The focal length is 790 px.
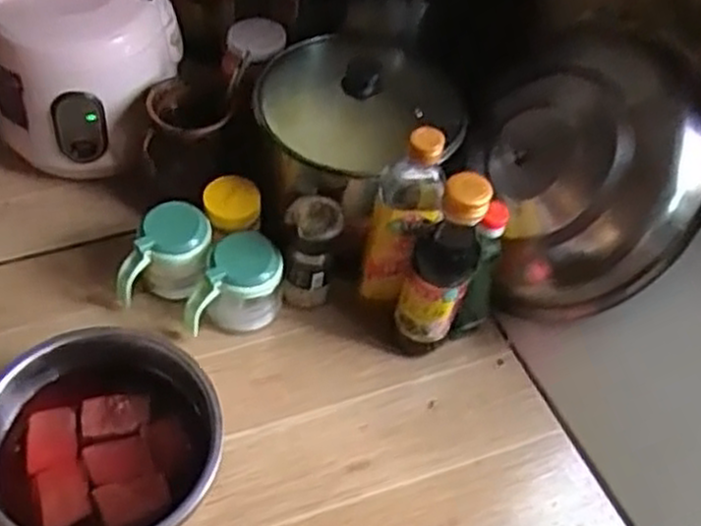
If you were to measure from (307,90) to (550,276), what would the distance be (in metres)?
0.341

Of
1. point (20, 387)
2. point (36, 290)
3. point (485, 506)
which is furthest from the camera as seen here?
point (36, 290)

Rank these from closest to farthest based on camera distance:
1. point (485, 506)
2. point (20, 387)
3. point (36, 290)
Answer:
point (20, 387) < point (485, 506) < point (36, 290)

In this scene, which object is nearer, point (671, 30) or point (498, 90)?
point (671, 30)

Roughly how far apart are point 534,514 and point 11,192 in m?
0.699

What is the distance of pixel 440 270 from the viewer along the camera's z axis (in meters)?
0.773

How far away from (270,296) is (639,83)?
1.376 feet

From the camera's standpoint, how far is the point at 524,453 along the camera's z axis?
2.667 ft

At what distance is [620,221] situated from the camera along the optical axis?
77.6cm

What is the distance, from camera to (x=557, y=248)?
80.3cm

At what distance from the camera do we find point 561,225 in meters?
0.805

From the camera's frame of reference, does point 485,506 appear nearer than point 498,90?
Yes

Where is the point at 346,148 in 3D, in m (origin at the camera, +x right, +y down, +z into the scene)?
(-0.007, -0.137, 0.963)

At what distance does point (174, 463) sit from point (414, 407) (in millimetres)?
256

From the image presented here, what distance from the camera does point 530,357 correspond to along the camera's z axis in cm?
87.3

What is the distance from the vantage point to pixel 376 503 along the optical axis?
76.2cm

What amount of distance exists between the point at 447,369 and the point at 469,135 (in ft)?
0.834

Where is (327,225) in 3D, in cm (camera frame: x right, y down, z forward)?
(-2.4, -3.7, 79.6)

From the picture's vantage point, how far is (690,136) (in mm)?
771

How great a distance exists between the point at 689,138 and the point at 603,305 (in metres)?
0.170

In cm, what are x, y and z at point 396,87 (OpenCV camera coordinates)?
(4.9, -19.8, 91.1)

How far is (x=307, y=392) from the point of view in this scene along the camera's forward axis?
2.693 ft

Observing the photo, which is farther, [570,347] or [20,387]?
[570,347]
